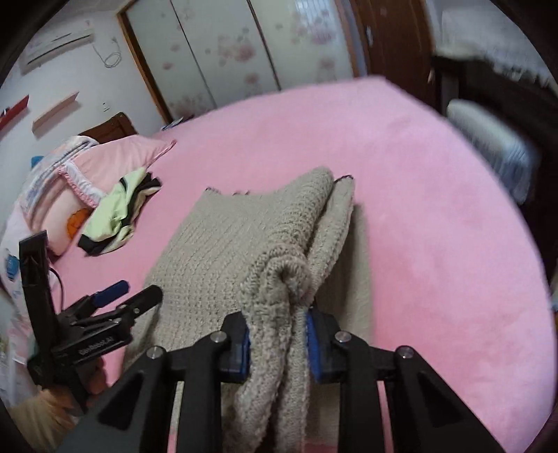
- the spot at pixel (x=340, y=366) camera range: 6 cm.
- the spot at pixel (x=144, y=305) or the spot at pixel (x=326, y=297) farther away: The spot at pixel (x=326, y=297).
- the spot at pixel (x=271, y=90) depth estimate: 166 cm.
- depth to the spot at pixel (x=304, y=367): 8 cm.
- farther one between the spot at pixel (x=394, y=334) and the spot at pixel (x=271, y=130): The spot at pixel (x=271, y=130).
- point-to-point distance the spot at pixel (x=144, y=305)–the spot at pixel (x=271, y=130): 62 cm.
